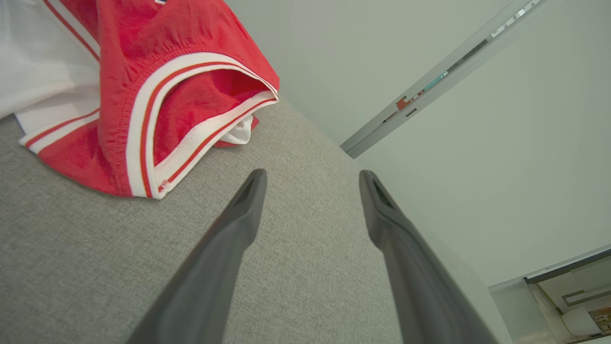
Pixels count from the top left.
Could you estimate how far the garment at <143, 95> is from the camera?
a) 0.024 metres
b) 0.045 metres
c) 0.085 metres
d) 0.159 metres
d
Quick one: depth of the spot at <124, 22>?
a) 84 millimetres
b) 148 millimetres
b
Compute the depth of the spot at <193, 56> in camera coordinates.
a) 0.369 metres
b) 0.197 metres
b
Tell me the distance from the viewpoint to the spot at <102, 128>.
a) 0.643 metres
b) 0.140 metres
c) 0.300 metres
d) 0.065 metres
b
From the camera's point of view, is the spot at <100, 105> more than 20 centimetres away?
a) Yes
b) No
b
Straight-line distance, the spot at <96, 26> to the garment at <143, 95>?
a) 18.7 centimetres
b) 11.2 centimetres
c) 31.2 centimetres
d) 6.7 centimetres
d
